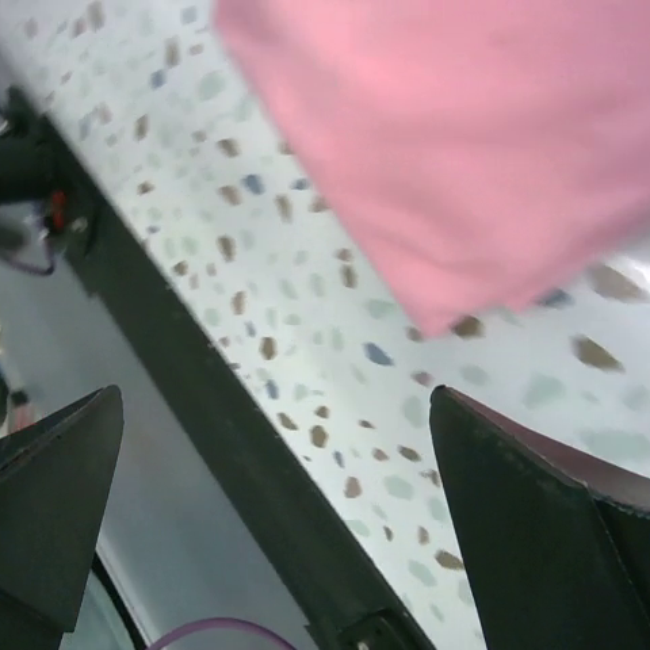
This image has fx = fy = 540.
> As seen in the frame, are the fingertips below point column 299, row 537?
No
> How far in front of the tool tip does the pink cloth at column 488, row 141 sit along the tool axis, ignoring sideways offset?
11.1 centimetres
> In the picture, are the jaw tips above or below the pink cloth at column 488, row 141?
Below
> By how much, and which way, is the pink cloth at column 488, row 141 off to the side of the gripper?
Right by 8.4 centimetres
